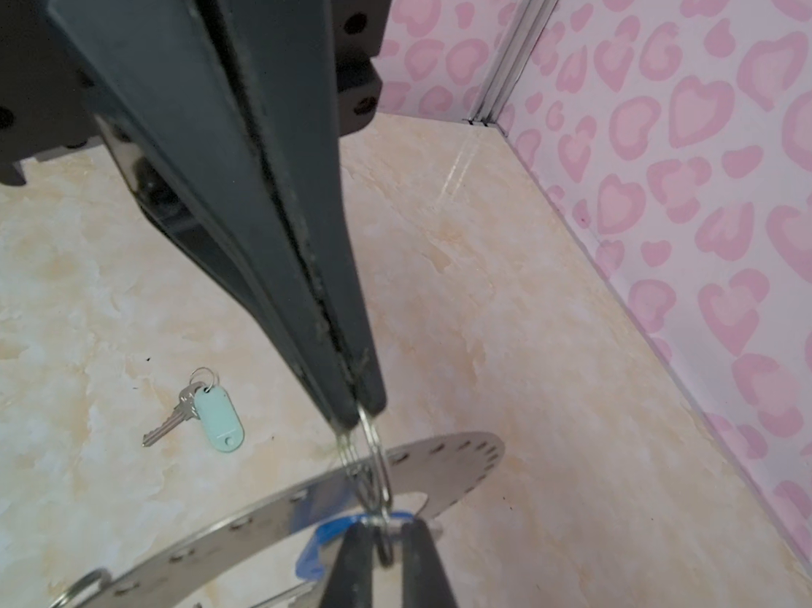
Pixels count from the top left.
Question: The mint green key at <212, 404> — depth (centimeters)?
Answer: roughly 34.5 centimetres

Question: left or right of the gripper, the mint green key at <212, 404>?
Answer: left

